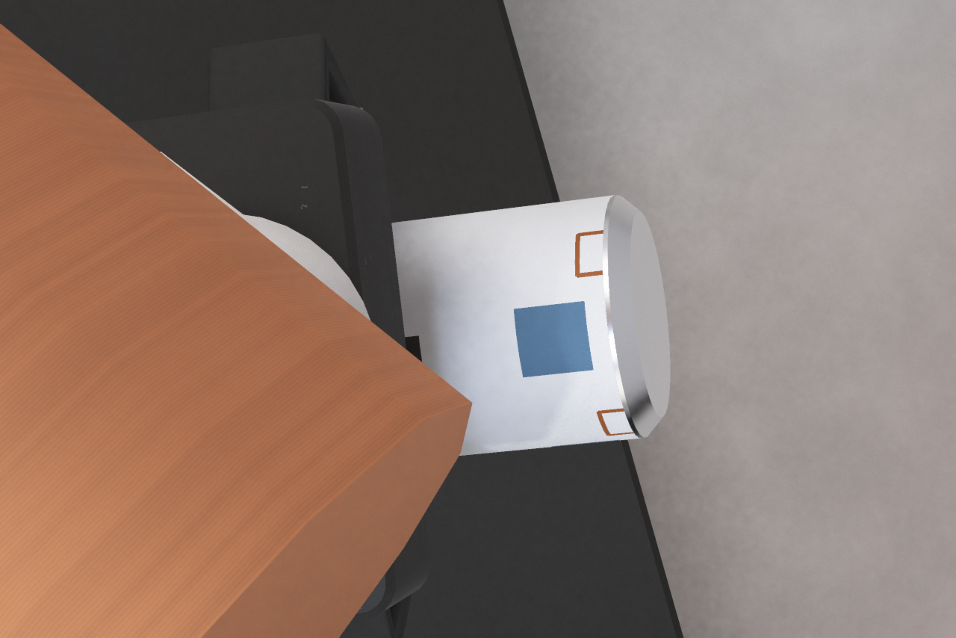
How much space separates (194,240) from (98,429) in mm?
31

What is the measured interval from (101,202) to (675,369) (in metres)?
1.12

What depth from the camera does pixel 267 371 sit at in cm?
22.5

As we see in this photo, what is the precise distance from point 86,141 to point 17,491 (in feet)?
0.16

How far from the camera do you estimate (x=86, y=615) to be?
20.2cm

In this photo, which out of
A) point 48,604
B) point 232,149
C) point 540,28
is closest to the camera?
point 48,604

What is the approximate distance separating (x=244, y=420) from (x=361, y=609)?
0.18 metres

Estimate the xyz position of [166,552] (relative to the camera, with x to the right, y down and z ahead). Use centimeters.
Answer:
(-3.0, 2.3, 20.7)

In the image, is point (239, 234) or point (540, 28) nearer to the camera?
point (239, 234)

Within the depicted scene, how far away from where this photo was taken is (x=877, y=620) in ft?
4.31

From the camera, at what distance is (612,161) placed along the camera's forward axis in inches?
53.78

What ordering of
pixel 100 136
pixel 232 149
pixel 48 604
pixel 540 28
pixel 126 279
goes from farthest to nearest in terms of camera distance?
pixel 540 28 > pixel 232 149 > pixel 100 136 > pixel 126 279 > pixel 48 604

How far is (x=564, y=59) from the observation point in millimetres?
1378

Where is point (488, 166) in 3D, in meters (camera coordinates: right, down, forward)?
(0.003, -0.046, 0.647)

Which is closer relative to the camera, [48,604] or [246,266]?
[48,604]

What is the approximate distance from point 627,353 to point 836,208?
93.4cm

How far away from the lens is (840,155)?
1.36 meters

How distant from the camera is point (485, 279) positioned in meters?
0.45

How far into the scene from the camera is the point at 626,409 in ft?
1.47

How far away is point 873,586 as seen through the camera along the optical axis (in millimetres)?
1316

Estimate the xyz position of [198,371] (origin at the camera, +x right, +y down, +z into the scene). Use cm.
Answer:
(-2.9, 0.5, 22.0)

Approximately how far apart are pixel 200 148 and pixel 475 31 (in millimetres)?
264
